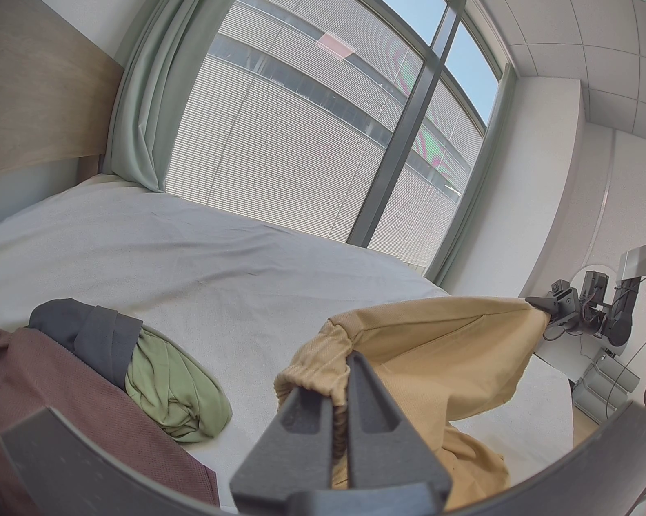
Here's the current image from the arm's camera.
Q: The spot at pixel (140, 257) is how far from the spot at pixel (314, 254) (centimetres)? Just the number.
A: 63.9
Q: Distance to the spot at pixel (140, 257) exceeds distance to the spot at pixel (181, 372) by how much (centimetres)? Just the number.
A: 16.9
Q: How far is the spot at pixel (229, 409) from where the picture was taken (centimetres)? Just the number.
A: 21.4
Q: what depth is the spot at pixel (229, 206) at
In centimetres, please. Just the number.
A: 108.6
Q: Give the depth of the spot at pixel (432, 244) relative to the camera. In centimetres, please. Just the number.
A: 192.8
Q: If I'm looking through this camera, how far away is the spot at pixel (314, 254) (centimetres)? Just the number.
A: 90.6
Q: How much distance separates the camera from the spot at pixel (410, 259) (centimetres)? Just the number.
A: 187.0
